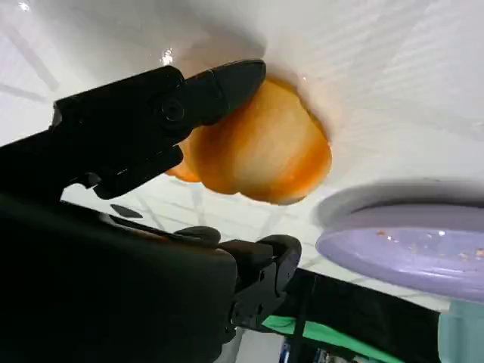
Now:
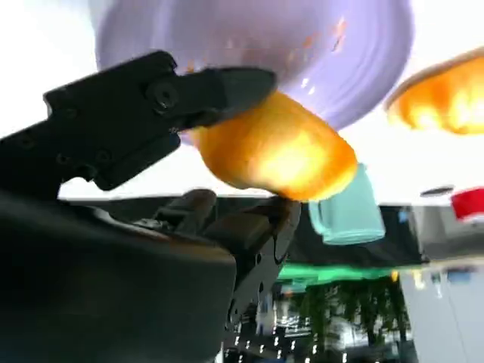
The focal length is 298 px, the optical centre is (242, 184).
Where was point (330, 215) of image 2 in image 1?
[461, 350]
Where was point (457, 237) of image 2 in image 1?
out of view
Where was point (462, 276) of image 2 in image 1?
out of view
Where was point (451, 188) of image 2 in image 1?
out of view
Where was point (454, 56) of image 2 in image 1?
out of view
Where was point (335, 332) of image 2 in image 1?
out of view
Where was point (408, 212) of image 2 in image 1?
out of view
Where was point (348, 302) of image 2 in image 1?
out of view
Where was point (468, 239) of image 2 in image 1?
out of view
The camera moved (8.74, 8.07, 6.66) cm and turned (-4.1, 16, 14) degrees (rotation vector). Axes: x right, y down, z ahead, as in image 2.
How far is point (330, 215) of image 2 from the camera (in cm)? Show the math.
Match in image 1: (461, 350)
Lens distortion: small
Corrected for the turn = (461, 350) rotated by (4.1, -16, -14) degrees = (373, 263)
Parallax in y = 263 − 215 = 48 px
Pixels from centre = 263 − 184 = 79 px
Depth = (focal length × move down − pixels from centre × move ahead) / parallax = (298 × 8.07 − 79 × 6.66) / 48 = (2404.86 − 526.14) / 48 = 1878.72 / 48 = 39.1 cm
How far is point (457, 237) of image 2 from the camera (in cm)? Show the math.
Match in image 1: out of view, so can't triangulate
Depth ≈ 160.9 cm
